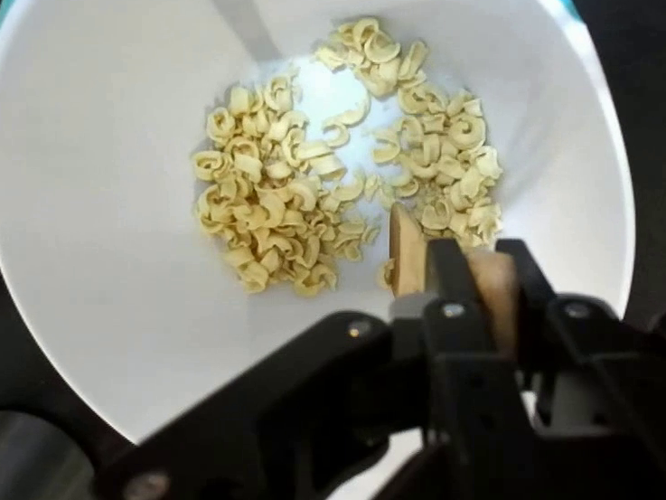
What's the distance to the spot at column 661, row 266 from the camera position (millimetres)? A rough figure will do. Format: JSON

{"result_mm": 417}

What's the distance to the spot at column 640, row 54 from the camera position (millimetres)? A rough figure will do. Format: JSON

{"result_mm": 368}

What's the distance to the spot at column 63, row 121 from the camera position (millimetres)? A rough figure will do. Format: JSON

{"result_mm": 307}

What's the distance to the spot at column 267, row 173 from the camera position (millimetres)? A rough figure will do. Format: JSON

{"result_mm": 406}

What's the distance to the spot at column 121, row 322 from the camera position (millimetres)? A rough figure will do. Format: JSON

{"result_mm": 347}

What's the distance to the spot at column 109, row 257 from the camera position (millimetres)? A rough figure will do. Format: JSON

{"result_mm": 347}

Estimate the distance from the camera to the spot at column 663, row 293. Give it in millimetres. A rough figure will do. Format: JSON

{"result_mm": 424}

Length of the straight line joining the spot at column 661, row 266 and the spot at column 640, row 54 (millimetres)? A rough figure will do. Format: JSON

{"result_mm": 136}

